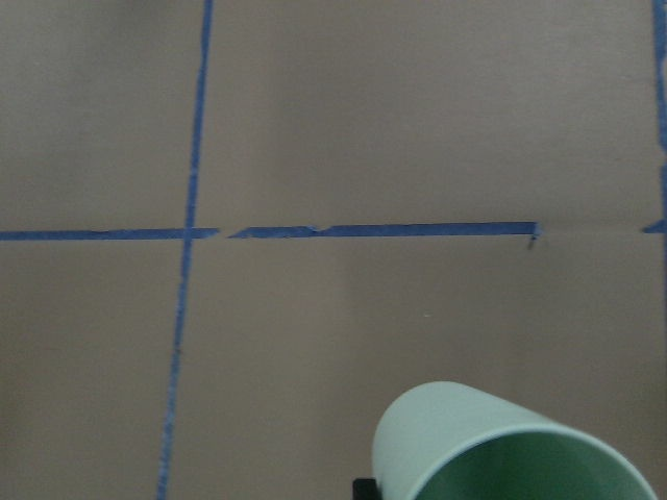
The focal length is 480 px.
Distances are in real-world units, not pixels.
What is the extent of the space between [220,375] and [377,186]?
21.5cm

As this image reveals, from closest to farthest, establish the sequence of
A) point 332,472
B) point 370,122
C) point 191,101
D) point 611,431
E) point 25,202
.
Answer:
point 611,431 < point 332,472 < point 370,122 < point 191,101 < point 25,202

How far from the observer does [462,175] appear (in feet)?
1.301

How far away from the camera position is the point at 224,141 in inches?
18.17

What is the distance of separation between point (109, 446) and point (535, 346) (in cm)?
38.2

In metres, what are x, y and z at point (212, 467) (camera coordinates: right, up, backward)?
(-0.105, -0.188, -0.414)

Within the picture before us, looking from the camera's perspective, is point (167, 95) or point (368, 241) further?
point (167, 95)

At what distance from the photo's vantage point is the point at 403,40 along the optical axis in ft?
1.411

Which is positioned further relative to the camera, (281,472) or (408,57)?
(408,57)

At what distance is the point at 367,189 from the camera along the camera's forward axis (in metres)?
0.416

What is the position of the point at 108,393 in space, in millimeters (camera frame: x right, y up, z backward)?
(-212, -136, -451)

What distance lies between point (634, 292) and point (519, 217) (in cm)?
9.7

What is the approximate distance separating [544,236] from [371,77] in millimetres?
203

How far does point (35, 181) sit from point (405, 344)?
1.393 feet

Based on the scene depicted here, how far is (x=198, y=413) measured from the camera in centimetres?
42.5

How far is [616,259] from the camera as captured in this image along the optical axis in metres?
0.357

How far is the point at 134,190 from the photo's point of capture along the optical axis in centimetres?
47.9

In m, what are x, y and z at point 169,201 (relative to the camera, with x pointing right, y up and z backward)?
(-0.160, 0.045, -0.467)

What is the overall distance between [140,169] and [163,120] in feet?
0.178

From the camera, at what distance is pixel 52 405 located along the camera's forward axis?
465 millimetres

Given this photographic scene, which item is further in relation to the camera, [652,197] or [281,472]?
[281,472]

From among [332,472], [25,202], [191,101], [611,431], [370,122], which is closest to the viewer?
[611,431]

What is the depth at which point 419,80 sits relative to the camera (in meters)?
0.420
